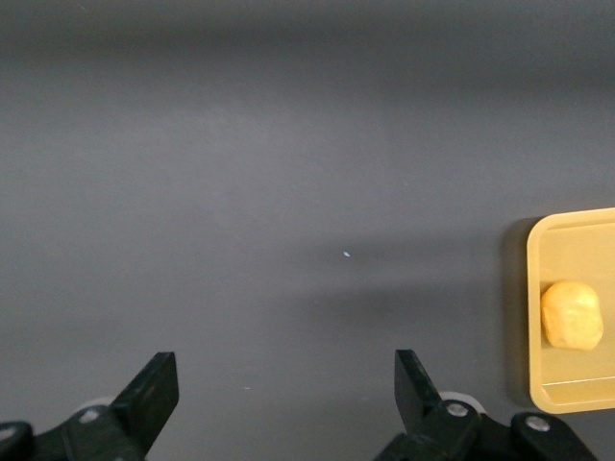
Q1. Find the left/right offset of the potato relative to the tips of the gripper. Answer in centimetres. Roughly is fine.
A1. Right: 32 cm

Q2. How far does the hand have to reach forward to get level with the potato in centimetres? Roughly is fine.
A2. About 27 cm

